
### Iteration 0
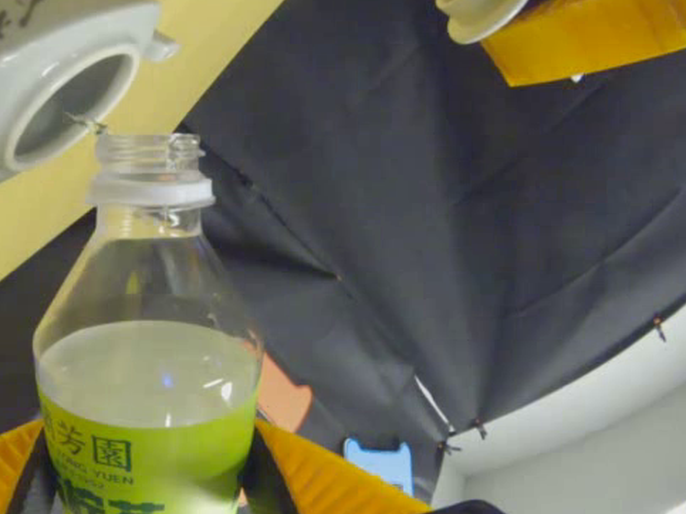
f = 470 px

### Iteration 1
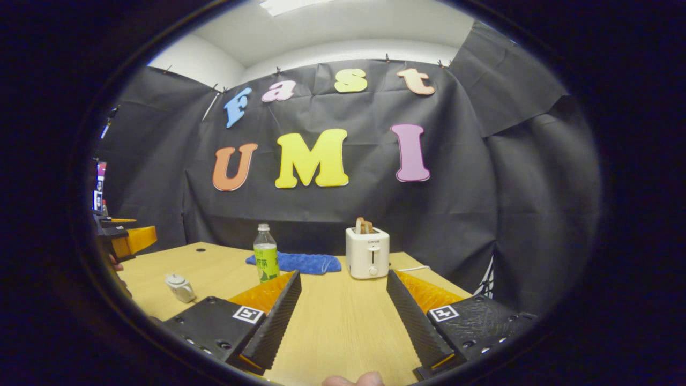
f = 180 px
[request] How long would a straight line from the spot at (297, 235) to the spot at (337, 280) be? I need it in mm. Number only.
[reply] 326
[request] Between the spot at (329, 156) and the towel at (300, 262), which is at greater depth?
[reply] spot at (329, 156)
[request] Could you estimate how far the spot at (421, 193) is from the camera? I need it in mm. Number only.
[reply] 661
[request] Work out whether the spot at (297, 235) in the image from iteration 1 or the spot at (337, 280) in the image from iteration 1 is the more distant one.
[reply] spot at (297, 235) in the image from iteration 1
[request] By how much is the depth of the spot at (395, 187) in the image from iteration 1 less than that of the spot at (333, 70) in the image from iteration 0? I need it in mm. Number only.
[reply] 116
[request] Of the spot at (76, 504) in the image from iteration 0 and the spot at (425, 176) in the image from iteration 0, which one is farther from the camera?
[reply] spot at (425, 176) in the image from iteration 0
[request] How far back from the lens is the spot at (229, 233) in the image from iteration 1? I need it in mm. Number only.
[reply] 762
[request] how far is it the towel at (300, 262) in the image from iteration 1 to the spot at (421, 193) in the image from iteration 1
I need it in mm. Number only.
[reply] 575
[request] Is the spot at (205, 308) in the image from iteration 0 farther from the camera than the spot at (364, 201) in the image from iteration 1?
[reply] No.
